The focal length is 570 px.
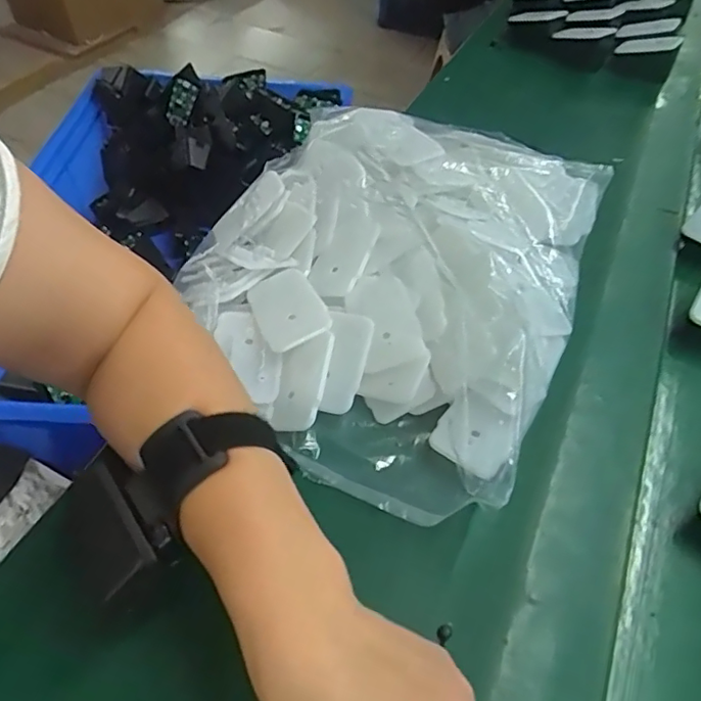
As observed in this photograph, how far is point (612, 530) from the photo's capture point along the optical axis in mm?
320

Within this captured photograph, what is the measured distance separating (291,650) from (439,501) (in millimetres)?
134

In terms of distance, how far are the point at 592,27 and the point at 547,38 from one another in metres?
0.062

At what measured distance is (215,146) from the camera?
31.27 inches

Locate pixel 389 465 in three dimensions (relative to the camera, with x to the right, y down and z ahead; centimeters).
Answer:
(2.4, 6.9, 34.4)

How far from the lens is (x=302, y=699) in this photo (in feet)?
0.660

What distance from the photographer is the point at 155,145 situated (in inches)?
32.34

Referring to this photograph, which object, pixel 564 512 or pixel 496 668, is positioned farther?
pixel 564 512

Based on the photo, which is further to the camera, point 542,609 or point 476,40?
point 476,40

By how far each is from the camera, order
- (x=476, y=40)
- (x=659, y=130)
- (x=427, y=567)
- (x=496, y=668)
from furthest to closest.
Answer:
(x=476, y=40) → (x=659, y=130) → (x=427, y=567) → (x=496, y=668)

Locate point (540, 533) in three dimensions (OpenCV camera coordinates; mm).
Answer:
(105, 101, 315)

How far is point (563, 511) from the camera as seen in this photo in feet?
1.067

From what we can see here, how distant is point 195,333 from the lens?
301 mm

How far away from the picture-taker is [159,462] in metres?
0.263

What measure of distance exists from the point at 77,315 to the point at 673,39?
64.4 centimetres

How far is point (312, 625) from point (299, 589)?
0.015 m

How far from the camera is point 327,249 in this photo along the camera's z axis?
0.413 meters

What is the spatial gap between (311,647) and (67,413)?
357 mm

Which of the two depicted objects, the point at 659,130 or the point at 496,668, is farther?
the point at 659,130

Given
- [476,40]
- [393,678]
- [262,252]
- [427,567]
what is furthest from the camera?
[476,40]

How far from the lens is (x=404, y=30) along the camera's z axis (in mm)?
1945

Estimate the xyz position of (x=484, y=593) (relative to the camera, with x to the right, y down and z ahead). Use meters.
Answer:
(0.070, 0.126, 0.297)

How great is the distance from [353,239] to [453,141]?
0.470 ft
